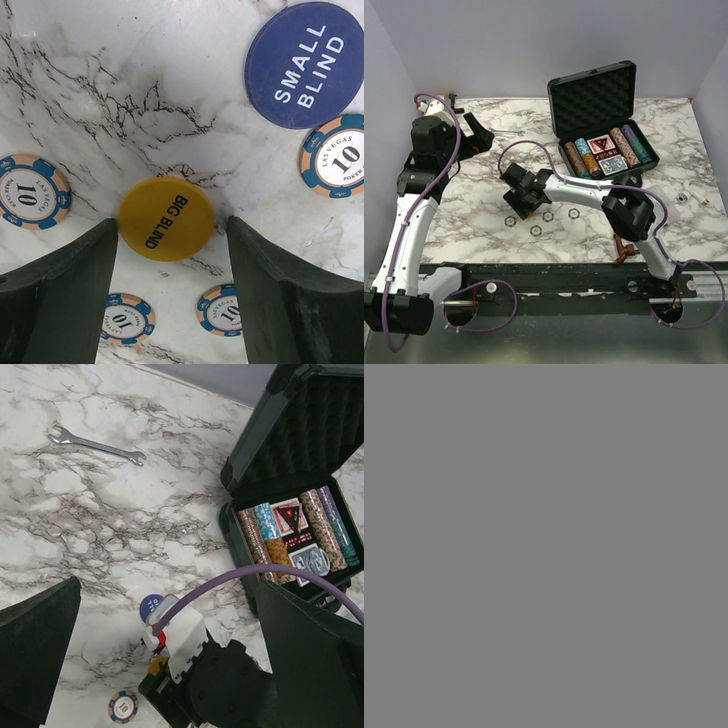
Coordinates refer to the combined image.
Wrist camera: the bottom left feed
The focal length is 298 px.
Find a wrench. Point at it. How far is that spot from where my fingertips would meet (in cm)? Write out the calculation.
Where the fingertips would meet: pixel (167, 587), depth ≈ 14.9 cm
Wrench: pixel (97, 446), depth ≈ 46.8 cm
Forward = object depth - fingertip depth = 46.8 - 14.9 = 31.9 cm
Right of the fingertips ≈ -12.5 cm
Down from the fingertips ≈ -18.2 cm
Straight-line distance = sqrt(forward^2 + right^2 + down^2) = sqrt(31.9^2 + (-12.5)^2 + (-18.2)^2) = 38.8 cm
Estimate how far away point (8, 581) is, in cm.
37.0
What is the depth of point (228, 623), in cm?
50.0
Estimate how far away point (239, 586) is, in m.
0.529
